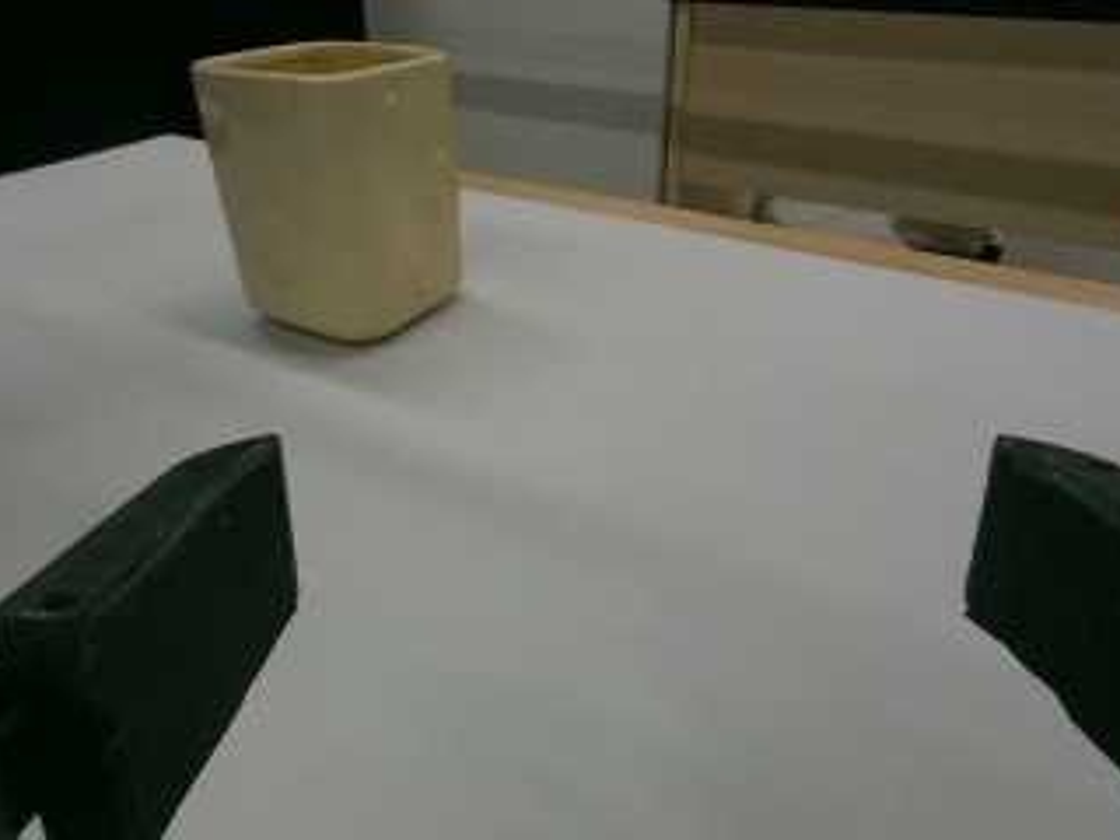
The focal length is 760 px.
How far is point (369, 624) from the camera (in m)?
0.201
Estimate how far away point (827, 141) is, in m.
1.367
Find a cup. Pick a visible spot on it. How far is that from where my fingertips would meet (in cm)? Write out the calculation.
Where the fingertips would meet: pixel (622, 463), depth ≈ 11.2 cm
Cup: pixel (327, 187), depth ≈ 28.5 cm
Forward = object depth − fingertip depth = 28.5 − 11.2 = 17.3 cm
Right of the fingertips ≈ -9.7 cm
Down from the fingertips ≈ -9.3 cm
Distance = √(forward² + right² + down²) = √(17.3² + (-9.7)² + (-9.3)²) = 21.9 cm
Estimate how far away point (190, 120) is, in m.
1.081
